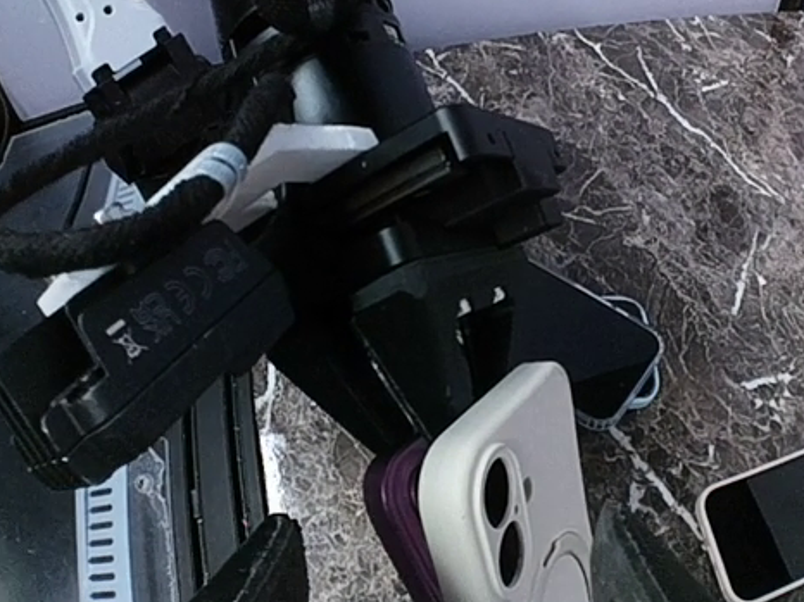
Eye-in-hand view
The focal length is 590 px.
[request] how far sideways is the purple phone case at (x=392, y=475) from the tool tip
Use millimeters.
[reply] Left: 13 mm.
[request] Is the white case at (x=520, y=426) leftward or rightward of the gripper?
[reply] Right.
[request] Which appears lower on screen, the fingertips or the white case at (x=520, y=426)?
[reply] The fingertips.
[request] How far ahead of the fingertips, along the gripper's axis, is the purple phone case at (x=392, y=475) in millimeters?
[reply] 33 mm.
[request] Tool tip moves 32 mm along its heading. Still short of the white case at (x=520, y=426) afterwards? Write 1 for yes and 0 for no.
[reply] 1
